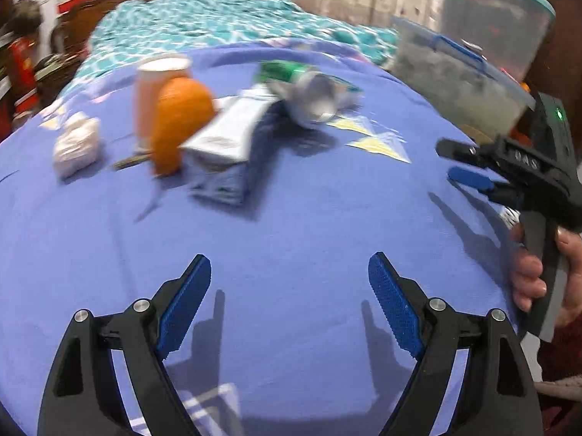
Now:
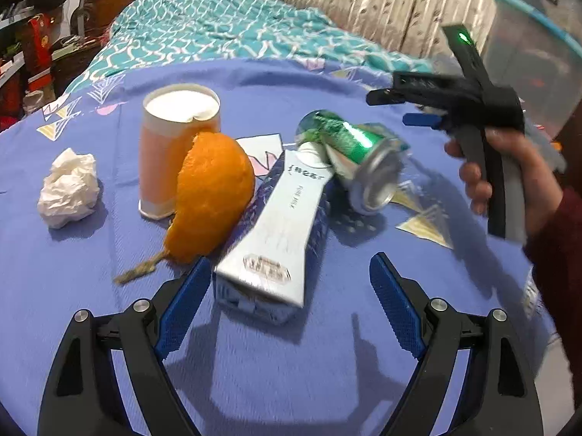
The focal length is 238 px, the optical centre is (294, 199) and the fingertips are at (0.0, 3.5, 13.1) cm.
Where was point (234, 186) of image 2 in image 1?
[198, 107]
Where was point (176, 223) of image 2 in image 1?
[158, 136]
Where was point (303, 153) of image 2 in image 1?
[254, 89]
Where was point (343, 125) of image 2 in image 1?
[281, 63]
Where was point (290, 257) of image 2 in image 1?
[236, 135]
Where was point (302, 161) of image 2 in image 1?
[253, 93]
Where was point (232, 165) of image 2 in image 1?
[196, 93]
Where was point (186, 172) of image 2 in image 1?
[164, 100]
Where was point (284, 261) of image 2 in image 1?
[232, 137]
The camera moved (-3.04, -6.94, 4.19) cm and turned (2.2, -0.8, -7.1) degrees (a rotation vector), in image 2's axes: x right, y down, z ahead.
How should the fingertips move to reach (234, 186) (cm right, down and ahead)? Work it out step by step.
Same point in image 1: (198, 107)
Lens distortion: too large to triangulate
Depth by eye ≈ 13.1 cm
Right of the camera = (x − centre x) × depth ÷ focal length = (234 − 294) × 13.1 ÷ 238 = -3.3 cm
Down from the camera = (y − centre y) × depth ÷ focal length = (186 − 199) × 13.1 ÷ 238 = -0.7 cm
Offset = (right, down, depth) − fingertips = (-3.3, -0.7, 13.1) − (0.0, 3.5, 13.1) = (-3.3, -4.2, 0.0) cm
Between the fingers? no
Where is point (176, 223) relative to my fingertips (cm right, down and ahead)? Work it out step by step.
Same point in image 1: (158, 136)
Lens distortion: too large to triangulate
Depth by eye ≈ 11.7 cm
Right of the camera ≈ -6.4 cm
Down from the camera ≈ 1.3 cm
Offset = (right, down, depth) − fingertips = (-6.4, 1.3, 11.7) − (0.0, 3.5, 13.1) = (-6.4, -2.2, -1.4) cm
Between the fingers? no
